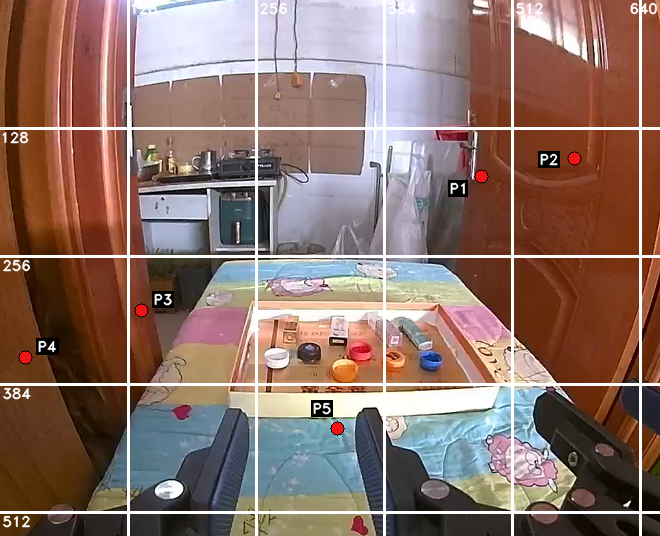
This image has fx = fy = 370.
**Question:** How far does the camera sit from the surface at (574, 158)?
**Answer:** Around 688 mm.

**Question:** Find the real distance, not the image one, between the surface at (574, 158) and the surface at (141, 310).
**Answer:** They're about 886 mm apart.

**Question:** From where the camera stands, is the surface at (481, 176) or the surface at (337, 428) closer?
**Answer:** That's the surface at (337, 428).

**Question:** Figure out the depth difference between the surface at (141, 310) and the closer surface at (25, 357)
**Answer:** Estimated 198 mm.

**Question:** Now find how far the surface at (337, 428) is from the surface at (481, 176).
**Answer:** Roughly 1059 mm.

